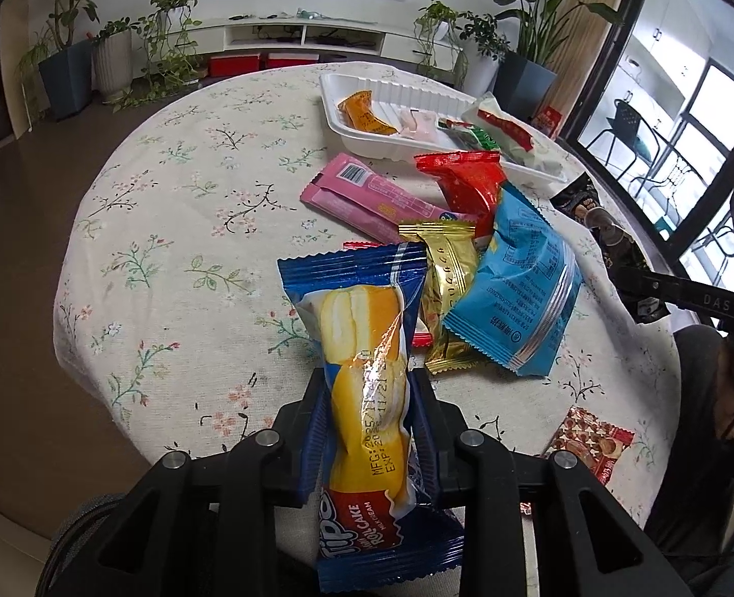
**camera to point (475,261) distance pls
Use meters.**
Approx. 0.162 m.

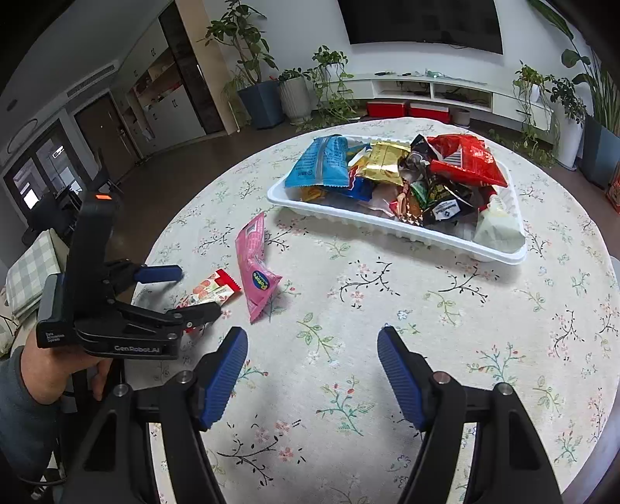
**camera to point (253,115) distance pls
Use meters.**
Approx. 2.339 m.

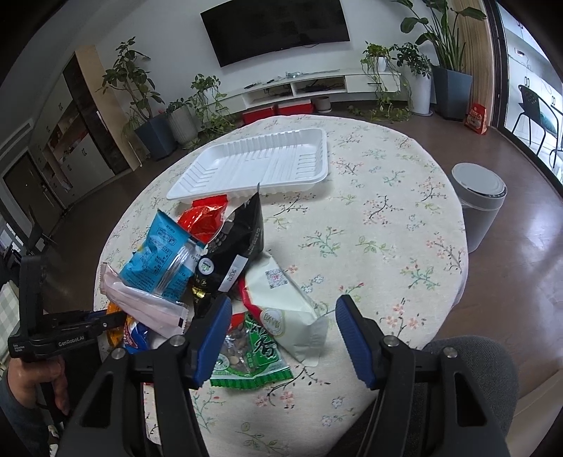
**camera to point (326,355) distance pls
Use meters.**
Approx. 0.155 m.

